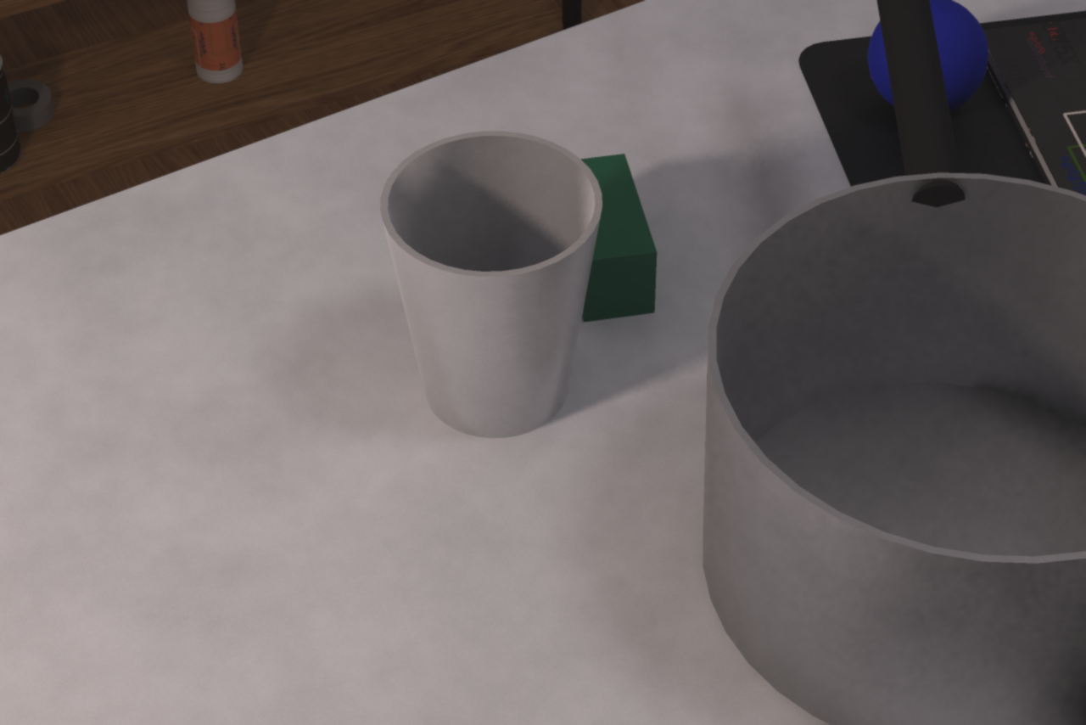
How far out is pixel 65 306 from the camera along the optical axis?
1029mm

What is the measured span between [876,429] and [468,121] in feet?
0.894

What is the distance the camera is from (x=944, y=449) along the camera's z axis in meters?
0.958

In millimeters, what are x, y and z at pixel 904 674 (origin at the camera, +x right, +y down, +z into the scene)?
(128, 110, 823)

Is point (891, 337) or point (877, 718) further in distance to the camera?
point (891, 337)

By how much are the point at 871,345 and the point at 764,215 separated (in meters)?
0.125

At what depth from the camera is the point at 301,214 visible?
107.2 cm

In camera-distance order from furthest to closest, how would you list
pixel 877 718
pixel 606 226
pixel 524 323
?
1. pixel 606 226
2. pixel 524 323
3. pixel 877 718

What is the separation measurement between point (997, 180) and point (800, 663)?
0.679 feet

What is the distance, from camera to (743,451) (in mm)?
813

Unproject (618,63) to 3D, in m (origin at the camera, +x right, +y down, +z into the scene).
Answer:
(0.037, -0.148, 1.151)

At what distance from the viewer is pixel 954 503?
0.937 m

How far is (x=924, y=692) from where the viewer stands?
32.59 inches

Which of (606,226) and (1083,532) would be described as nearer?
(1083,532)

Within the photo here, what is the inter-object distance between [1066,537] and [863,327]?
119mm

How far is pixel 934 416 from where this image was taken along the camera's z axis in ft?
3.187

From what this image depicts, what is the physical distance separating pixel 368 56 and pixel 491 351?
138.2 cm

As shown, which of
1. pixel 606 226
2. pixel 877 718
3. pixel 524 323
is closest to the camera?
pixel 877 718

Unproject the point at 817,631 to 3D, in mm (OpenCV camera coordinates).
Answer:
(98, 96, 832)

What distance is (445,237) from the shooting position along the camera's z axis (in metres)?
0.971

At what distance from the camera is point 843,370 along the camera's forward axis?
3.187 ft

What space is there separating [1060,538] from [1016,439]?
2.17 inches

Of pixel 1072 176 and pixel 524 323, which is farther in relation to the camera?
pixel 1072 176
